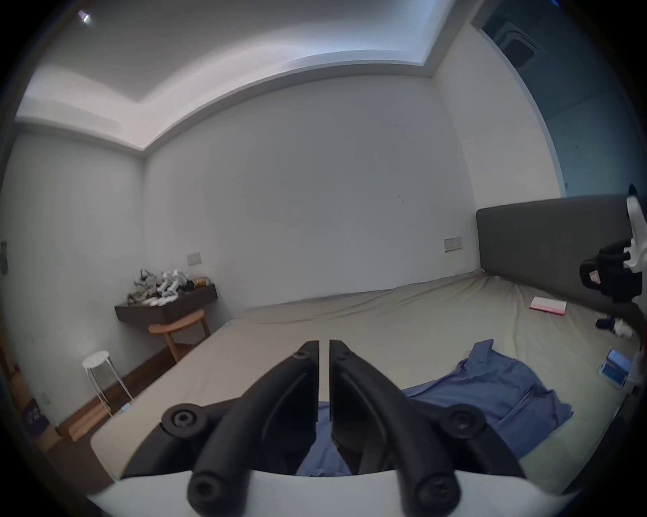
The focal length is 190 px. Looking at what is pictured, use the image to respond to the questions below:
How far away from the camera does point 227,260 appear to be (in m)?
1.465

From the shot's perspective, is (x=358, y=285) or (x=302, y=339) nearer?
(x=302, y=339)

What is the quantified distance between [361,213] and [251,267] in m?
0.940

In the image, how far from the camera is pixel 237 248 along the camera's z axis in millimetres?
1443

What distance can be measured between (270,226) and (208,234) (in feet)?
1.960

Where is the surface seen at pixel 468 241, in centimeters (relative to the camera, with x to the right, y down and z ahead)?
(117.9, -14.8, 126.5)

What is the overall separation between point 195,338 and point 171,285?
2.082ft

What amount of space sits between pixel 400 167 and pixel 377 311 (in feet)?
3.409

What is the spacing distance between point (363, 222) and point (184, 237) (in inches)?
62.91

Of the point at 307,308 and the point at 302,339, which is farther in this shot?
the point at 307,308

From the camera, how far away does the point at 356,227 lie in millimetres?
1340

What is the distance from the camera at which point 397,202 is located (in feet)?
4.231

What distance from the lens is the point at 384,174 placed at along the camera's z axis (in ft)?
4.168

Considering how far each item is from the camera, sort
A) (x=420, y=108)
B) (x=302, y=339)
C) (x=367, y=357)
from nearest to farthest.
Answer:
1. (x=367, y=357)
2. (x=302, y=339)
3. (x=420, y=108)

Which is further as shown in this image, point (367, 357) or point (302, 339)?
point (302, 339)

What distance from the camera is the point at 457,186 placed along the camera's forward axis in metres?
1.222

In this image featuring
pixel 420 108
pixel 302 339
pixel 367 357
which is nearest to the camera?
pixel 367 357

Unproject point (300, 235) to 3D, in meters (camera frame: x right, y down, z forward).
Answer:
(-0.174, -0.175, 1.384)

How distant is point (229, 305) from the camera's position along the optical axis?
4.991 feet

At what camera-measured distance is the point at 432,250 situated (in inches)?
51.47

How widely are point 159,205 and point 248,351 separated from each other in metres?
1.806

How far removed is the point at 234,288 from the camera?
149.3 cm

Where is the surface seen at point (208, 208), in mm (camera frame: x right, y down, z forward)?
(-990, -440, 1420)
